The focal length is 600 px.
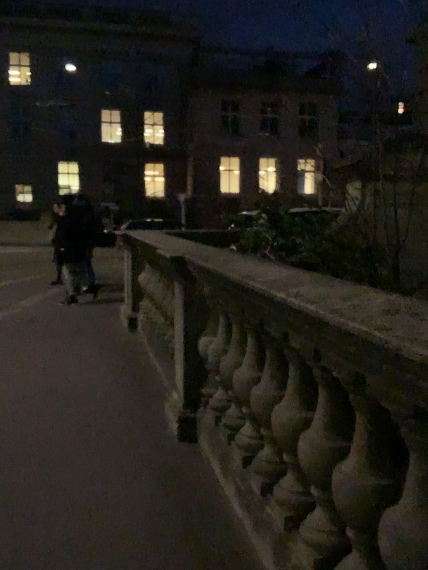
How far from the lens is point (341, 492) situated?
1568 mm

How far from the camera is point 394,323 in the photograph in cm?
120

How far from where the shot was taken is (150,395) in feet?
13.2

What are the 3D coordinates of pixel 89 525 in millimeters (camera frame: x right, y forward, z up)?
(-505, 2392, -980)

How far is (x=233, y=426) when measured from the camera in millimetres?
2744

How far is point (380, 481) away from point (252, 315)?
0.97m

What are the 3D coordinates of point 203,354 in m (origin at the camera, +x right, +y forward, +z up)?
(-0.06, 3.32, -0.39)

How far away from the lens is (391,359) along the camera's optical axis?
1176 mm

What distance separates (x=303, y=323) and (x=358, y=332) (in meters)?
0.56

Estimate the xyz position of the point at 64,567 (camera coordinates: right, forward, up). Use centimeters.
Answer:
(-54, 212, -102)

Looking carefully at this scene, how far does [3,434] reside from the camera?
3372mm

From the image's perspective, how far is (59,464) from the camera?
296cm

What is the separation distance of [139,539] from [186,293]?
5.05 feet

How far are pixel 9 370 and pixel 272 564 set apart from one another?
3230 millimetres

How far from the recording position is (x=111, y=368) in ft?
15.4

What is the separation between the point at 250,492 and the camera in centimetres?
236
